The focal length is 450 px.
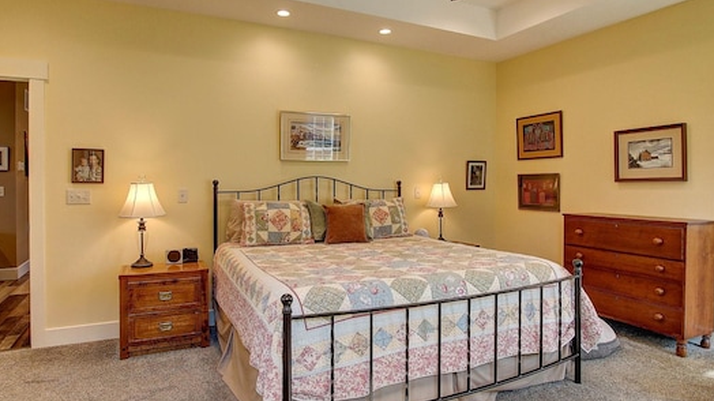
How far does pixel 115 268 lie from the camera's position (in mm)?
3757

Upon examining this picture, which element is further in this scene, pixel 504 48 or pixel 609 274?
pixel 504 48

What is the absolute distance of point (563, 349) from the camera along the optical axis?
2.93 metres

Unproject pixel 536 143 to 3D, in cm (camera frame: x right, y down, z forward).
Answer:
(201, -64, 514)

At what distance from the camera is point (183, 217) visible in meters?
3.96

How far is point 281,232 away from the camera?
3800mm

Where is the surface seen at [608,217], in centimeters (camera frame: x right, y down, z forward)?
(212, 14, 388)

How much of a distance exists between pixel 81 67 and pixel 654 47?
4.85 meters

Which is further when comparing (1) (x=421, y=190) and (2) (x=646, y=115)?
(1) (x=421, y=190)

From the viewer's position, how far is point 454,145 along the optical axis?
211 inches

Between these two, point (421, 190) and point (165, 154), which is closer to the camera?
point (165, 154)

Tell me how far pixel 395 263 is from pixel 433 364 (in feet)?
2.33

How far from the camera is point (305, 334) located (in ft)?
6.67

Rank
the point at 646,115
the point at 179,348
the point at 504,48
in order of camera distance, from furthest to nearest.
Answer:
the point at 504,48, the point at 646,115, the point at 179,348

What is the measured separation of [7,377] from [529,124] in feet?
17.2

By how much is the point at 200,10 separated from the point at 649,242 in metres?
4.14

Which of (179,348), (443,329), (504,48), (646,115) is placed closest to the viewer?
(443,329)

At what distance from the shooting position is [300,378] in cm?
200

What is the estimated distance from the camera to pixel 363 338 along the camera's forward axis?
217 centimetres

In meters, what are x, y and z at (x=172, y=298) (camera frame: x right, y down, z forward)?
(-1.40, 0.74, 3.39)

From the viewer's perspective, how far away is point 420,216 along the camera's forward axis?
512 cm

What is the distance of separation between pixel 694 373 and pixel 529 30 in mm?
3162

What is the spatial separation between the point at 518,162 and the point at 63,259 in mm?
4741
